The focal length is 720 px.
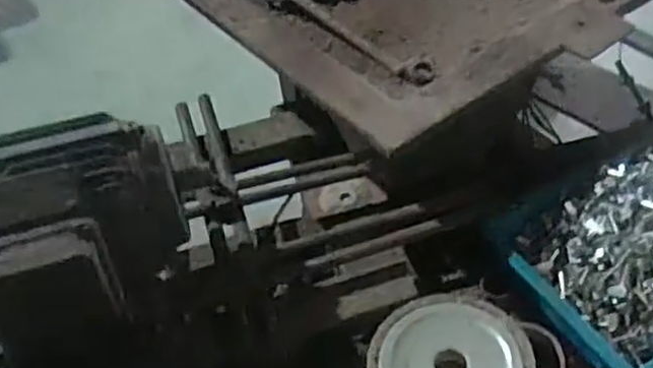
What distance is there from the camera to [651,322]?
27.87 inches

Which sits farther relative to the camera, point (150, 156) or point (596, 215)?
point (596, 215)

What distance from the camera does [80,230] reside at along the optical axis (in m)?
0.632

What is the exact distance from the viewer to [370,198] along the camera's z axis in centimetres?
95.6

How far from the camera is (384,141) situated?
2.436ft

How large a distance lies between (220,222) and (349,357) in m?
0.219

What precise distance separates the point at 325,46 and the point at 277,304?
1.110ft

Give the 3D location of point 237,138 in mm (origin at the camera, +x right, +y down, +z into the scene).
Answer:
(-119, -61, 1000)

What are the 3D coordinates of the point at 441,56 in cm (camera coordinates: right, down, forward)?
(14.3, -15.9, 89.7)

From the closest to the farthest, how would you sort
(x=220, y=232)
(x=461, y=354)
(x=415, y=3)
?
(x=461, y=354)
(x=220, y=232)
(x=415, y=3)

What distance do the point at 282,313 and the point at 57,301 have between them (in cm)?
23.9

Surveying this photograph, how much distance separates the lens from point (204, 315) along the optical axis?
2.654 feet

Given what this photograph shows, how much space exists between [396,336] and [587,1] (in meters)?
0.518

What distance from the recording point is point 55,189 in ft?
2.193

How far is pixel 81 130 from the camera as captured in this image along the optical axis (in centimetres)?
70.7

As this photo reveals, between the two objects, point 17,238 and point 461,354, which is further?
point 461,354

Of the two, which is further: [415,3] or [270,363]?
[415,3]

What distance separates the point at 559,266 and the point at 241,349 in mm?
365

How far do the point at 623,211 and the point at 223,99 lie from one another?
2.244m

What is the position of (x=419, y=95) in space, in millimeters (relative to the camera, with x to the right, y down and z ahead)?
(104, -99, 801)

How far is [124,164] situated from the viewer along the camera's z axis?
2.306 feet

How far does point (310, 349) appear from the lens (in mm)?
839

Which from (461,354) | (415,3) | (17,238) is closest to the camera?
(17,238)
